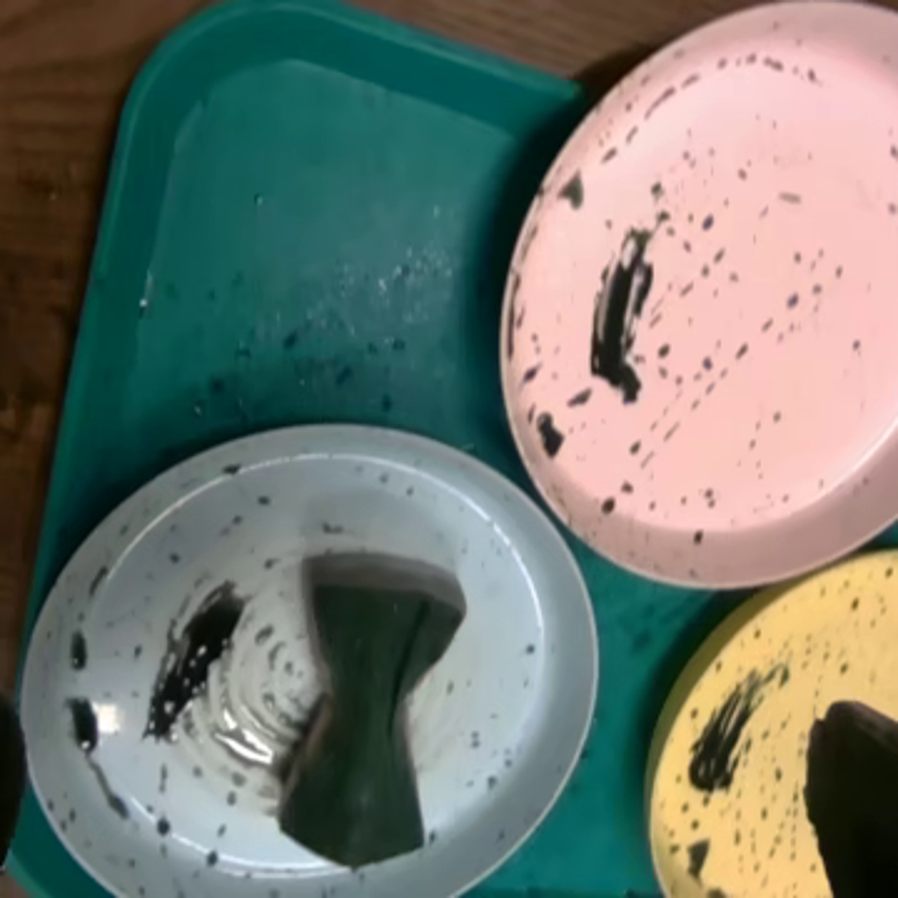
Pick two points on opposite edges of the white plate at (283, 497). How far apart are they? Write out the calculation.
True size ≈ 18.5 cm
Edges: (26, 662), (594, 662)
Size in the image = 594 - 26 = 568 px
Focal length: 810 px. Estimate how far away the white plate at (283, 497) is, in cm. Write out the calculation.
Depth = focal length × true size / size in the image = 810 × 18.5 / 568 = 26.4 cm
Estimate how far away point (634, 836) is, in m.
0.331
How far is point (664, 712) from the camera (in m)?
0.312
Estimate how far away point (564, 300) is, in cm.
25.7
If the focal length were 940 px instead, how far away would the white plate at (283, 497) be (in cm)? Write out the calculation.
Depth = focal length × true size / size in the image = 940 × 18.5 / 568 = 30.6 cm
